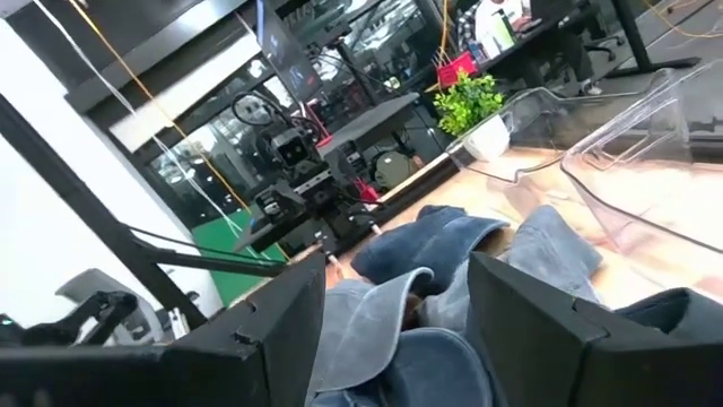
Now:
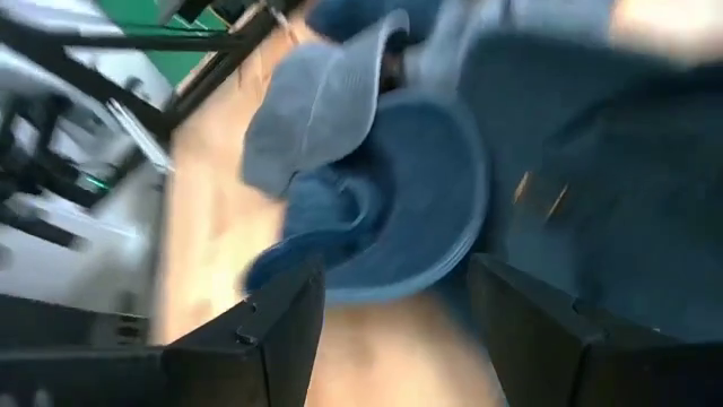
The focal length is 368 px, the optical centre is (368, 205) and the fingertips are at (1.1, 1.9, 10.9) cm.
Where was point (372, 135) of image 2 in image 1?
[392, 364]
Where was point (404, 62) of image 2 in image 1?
[426, 306]
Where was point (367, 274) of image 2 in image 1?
out of view
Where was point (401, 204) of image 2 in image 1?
out of view
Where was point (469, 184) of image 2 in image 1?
[477, 405]
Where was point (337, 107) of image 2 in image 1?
[365, 335]
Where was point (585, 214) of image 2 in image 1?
out of view
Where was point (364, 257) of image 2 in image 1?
out of view
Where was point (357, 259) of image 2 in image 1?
out of view
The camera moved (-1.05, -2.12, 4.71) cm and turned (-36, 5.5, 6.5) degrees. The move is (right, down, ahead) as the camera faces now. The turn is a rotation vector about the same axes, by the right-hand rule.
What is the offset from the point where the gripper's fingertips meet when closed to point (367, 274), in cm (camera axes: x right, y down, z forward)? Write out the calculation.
In image 1: out of view, so can't triangulate
Estimated depth ≈ 22.4 cm
Right of the camera = (x - centre x) · depth / focal length = (367 - 368) · 22.4 / 368 = -0.1 cm
Down from the camera = (y - centre y) · depth / focal length = (274 - 205) · 22.4 / 368 = 4.2 cm
Offset = (right, down, depth) - fingertips = (-0.1, 4.2, 22.4) - (1.1, 1.9, 10.9) = (-1.2, 2.3, 11.5) cm
If I closed now, would that point be between the fingertips? no
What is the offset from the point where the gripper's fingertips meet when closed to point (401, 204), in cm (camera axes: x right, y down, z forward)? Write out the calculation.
In image 1: out of view, so can't triangulate
Estimated depth ≈ 26.5 cm
Right of the camera = (x - centre x) · depth / focal length = (401 - 368) · 26.5 / 368 = 2.4 cm
Down from the camera = (y - centre y) · depth / focal length = (204 - 205) · 26.5 / 368 = -0.1 cm
Offset = (right, down, depth) - fingertips = (2.4, -0.1, 26.5) - (1.1, 1.9, 10.9) = (1.3, -2.0, 15.6) cm
If I closed now, would that point be between the fingertips? no
